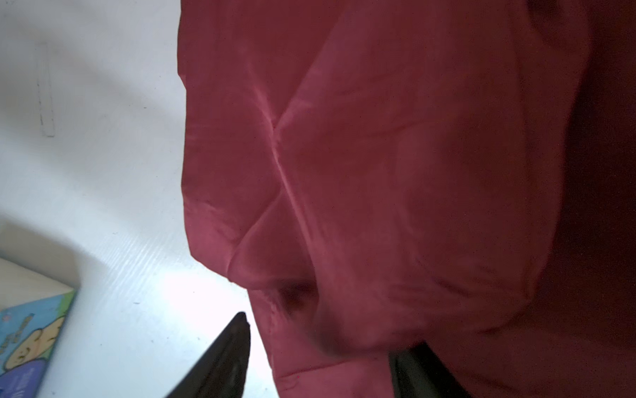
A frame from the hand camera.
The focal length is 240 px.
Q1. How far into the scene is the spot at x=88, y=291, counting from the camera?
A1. Approx. 7.9 in

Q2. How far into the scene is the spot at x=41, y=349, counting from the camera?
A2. Approx. 7.4 in

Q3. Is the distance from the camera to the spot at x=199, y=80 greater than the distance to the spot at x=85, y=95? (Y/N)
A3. N

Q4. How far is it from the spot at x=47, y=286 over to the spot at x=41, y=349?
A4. Approx. 1.7 in

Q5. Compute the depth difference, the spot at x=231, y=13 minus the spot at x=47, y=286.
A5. Approx. -1.5 in

